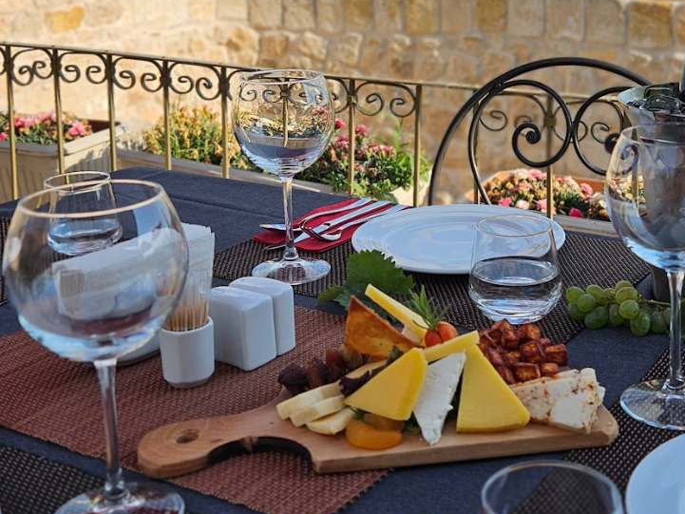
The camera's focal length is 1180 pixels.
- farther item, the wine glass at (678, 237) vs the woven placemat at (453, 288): the woven placemat
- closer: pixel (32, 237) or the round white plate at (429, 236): pixel (32, 237)
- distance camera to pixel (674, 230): 84 centimeters
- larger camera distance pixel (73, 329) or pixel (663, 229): pixel (663, 229)
